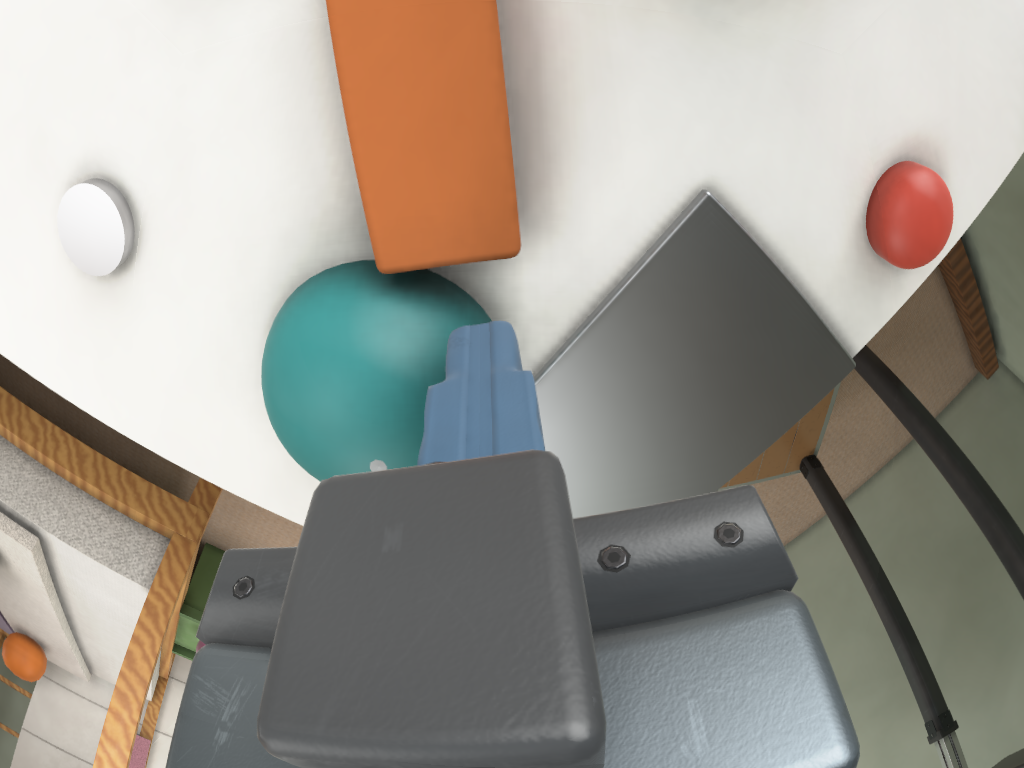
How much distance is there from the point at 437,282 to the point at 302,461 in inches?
3.45

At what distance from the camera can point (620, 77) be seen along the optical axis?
0.14 m

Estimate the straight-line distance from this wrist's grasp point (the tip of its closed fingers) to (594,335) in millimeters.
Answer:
60

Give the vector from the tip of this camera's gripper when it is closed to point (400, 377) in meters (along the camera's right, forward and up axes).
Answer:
(-0.030, 0.003, -0.006)

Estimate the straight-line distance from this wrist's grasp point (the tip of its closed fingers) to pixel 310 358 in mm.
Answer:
62

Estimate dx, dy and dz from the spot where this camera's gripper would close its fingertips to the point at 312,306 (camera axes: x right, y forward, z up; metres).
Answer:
(-0.065, 0.008, 0.020)

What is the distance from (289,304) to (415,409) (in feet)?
0.22

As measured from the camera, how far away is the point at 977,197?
162mm

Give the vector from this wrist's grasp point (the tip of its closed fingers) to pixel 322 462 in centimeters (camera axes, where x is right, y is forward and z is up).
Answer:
(-6.3, 1.3, -3.7)

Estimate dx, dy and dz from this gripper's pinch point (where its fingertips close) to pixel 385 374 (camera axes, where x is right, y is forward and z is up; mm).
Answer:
(-35, 2, -5)

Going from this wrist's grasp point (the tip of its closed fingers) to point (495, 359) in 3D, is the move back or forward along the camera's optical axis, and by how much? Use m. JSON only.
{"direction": "back", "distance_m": 0.027}

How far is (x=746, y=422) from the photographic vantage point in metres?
0.23

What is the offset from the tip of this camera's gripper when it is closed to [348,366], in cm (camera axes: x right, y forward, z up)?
(-4.7, 0.0, -0.2)

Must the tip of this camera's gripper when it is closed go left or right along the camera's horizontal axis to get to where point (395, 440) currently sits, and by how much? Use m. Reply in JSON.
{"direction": "left", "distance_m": 0.033}

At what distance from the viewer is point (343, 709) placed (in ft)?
0.11

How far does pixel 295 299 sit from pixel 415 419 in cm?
6.8

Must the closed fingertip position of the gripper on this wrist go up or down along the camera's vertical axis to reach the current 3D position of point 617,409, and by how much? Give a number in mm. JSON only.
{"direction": "down", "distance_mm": 20}

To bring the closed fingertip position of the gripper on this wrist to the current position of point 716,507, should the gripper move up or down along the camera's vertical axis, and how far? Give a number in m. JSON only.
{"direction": "down", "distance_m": 0.027}

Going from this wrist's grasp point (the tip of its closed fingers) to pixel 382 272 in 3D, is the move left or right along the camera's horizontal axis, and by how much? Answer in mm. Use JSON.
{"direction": "left", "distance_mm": 36}

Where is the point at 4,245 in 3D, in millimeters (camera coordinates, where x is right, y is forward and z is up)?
(-266, 148, 73)
